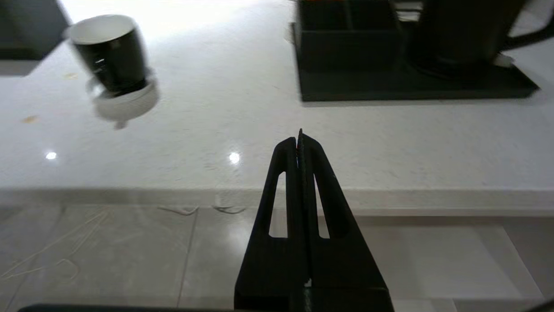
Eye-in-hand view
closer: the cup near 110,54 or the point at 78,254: the cup near 110,54
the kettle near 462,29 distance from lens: 42.0 centimeters
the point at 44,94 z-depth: 43.3 centimeters
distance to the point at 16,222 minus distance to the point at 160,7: 66.2 centimeters
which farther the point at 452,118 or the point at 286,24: the point at 286,24
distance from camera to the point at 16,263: 118.1 centimeters
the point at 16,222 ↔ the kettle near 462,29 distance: 177.7 centimeters
